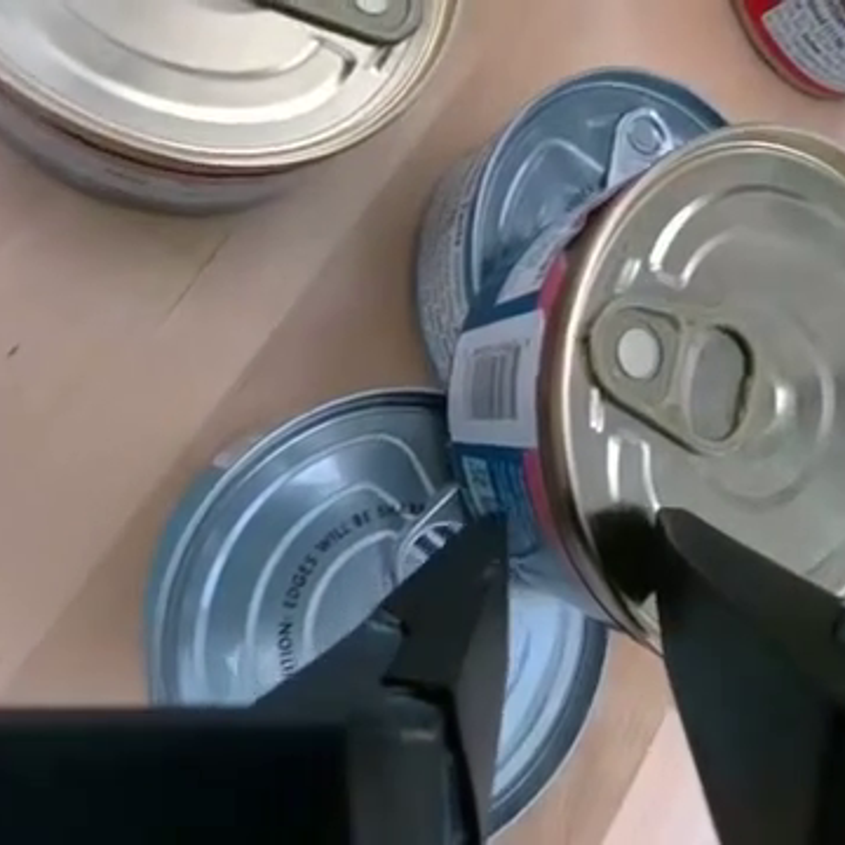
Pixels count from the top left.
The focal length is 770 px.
Prompt: Say how the jaws should travel, in their own frame, to arrive at the silver-topped tin at 611,118. Answer in millimeters. No need to be exact. Just the number. Positive means right and down and forward.
Response: 13, -59, 77

Prompt: Is the tool tip left of the red albacore tuna tin at 841,45?
Response: Yes

Prompt: Looking down the gripper's axis, how far ahead of the tips is the red albacore tuna tin at 841,45? Answer in millimeters. No need to be exact. Just the number.
Response: 144

Prompt: My hand camera: how far up or down to the red albacore tuna tin at 841,45 from my aim? Answer in millimeters. No need to be exact. Just the number. Count down as positive.
Response: -80

